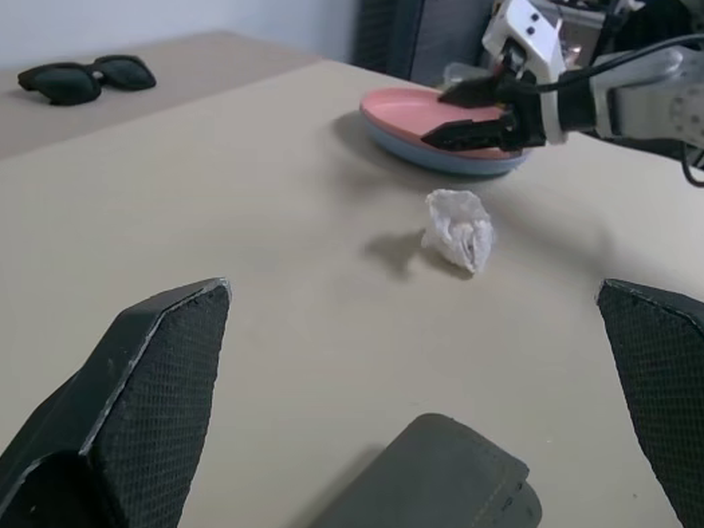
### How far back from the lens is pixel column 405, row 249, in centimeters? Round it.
38 centimeters

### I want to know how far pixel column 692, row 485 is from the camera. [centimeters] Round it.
7 centimeters

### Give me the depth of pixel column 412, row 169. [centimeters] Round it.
50 centimeters

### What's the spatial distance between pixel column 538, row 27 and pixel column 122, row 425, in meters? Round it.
0.44 meters

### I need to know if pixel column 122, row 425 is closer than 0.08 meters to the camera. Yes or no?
yes

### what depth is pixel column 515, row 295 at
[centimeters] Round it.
35 centimeters

